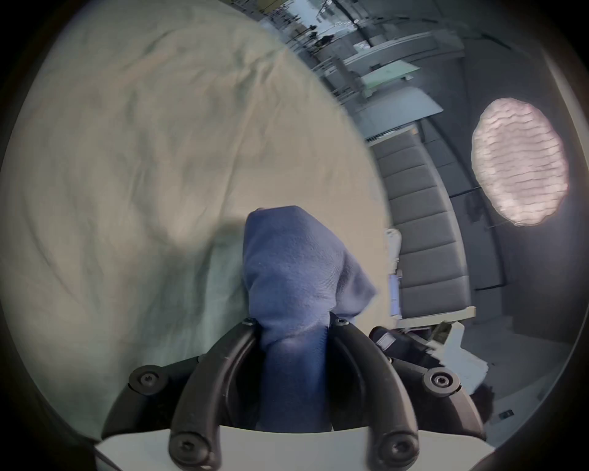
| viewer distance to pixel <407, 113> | 193.2cm |
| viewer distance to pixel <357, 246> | 41.4cm |
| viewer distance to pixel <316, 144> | 36.9cm |
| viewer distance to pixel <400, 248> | 76.1cm |
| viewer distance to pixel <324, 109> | 53.4cm |
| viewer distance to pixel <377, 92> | 264.1cm |
